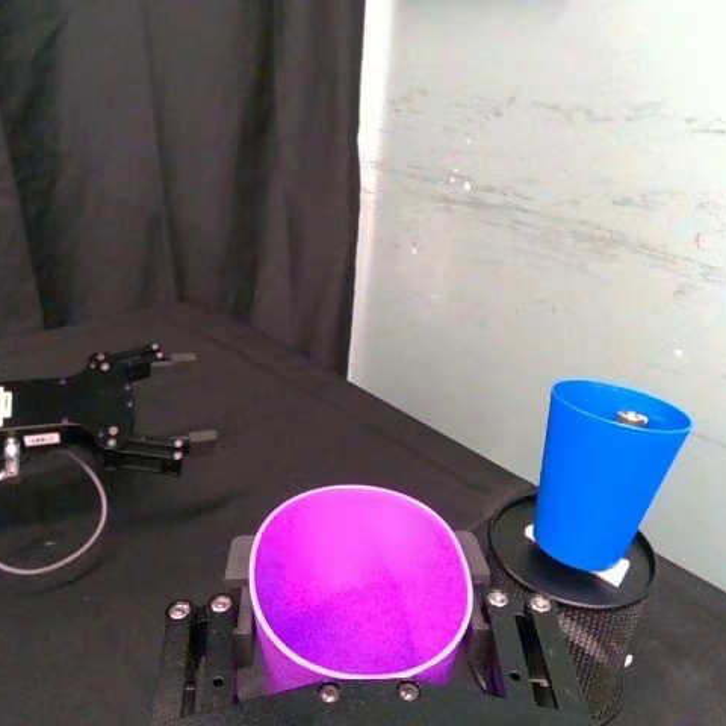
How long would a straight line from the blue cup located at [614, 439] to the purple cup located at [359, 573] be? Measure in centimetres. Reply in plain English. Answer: approx 15.8 cm
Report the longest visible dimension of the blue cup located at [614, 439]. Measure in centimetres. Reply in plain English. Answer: I make the blue cup located at [614, 439] about 9.3 cm.
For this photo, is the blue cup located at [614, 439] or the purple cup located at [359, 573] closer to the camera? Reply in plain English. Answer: That would be the purple cup.
